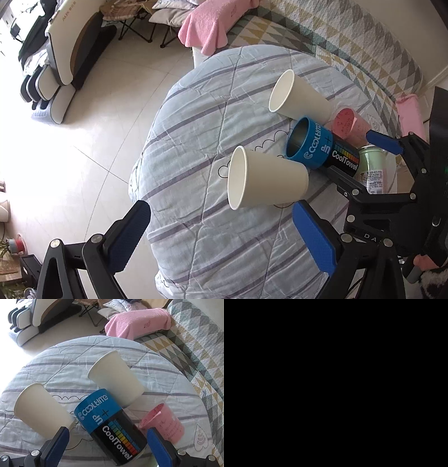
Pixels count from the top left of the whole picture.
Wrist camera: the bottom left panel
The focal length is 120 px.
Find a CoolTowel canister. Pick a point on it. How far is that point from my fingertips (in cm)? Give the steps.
Where the fingertips would meet: pixel (108, 430), depth ≈ 12.9 cm
CoolTowel canister: pixel (111, 427), depth ≈ 15.3 cm
Forward = object depth − fingertip depth = 15.3 − 12.9 = 2.4 cm
Right of the fingertips ≈ 0.5 cm
Down from the fingertips ≈ 0.3 cm
Distance = √(forward² + right² + down²) = √(2.4² + 0.5² + 0.3²) = 2.5 cm
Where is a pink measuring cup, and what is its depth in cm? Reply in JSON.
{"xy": [164, 424], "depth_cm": 16.4}
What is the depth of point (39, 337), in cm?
124.1
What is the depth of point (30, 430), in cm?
18.6
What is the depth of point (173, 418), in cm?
17.0
